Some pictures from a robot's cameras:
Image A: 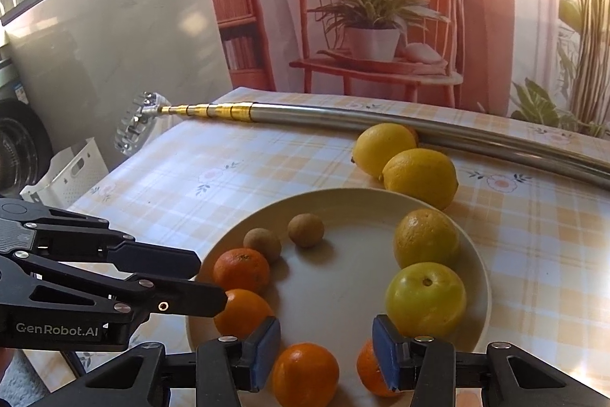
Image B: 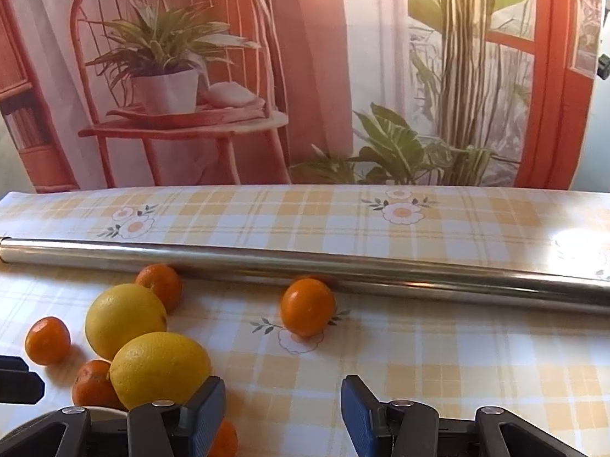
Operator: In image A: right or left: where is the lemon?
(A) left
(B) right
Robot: (B) right
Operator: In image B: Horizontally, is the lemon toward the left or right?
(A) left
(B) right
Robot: (A) left
